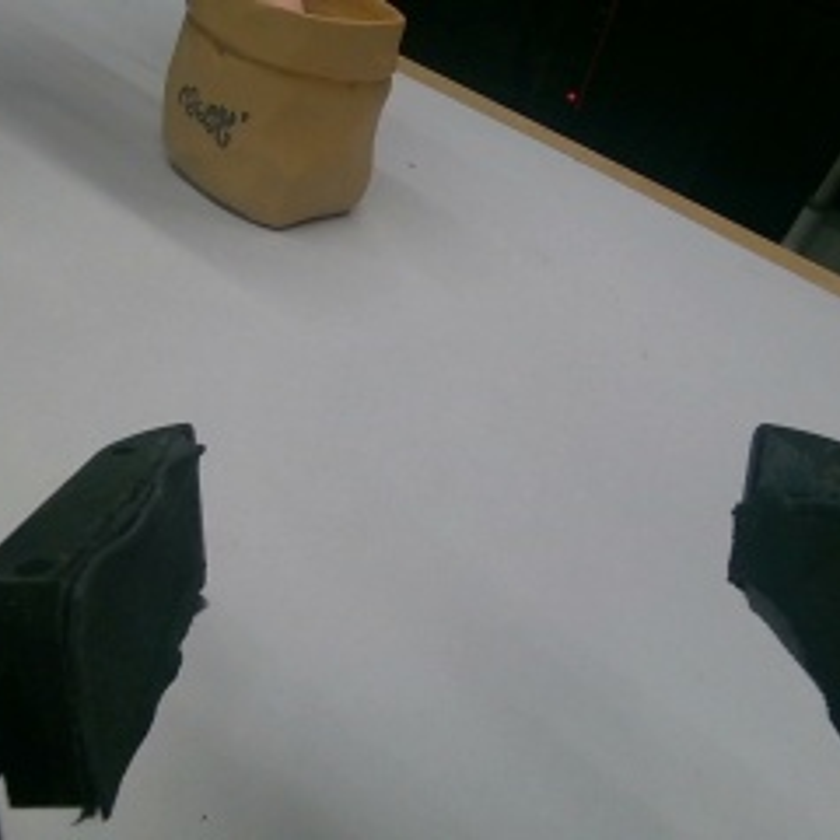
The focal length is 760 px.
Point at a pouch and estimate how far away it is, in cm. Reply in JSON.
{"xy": [274, 110], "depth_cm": 25.9}
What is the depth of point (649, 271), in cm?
34.8
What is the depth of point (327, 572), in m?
0.173
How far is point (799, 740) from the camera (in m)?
0.170
